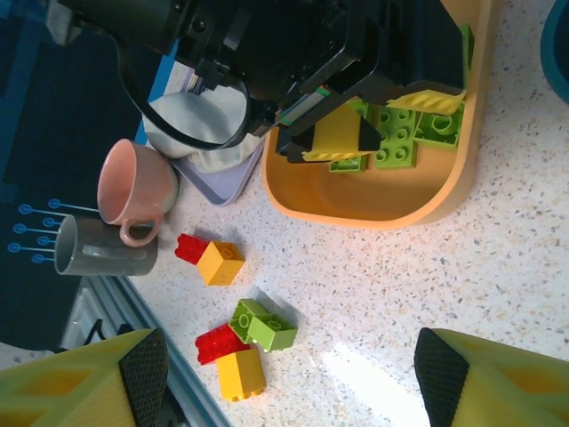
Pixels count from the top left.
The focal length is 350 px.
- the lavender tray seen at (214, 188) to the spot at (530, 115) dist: 33.1 cm.
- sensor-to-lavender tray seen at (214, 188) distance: 44.1 cm.
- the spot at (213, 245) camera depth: 38.0 cm.
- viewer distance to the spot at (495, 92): 24.6 cm.
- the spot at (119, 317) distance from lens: 57.0 cm.
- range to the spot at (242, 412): 35.8 cm.
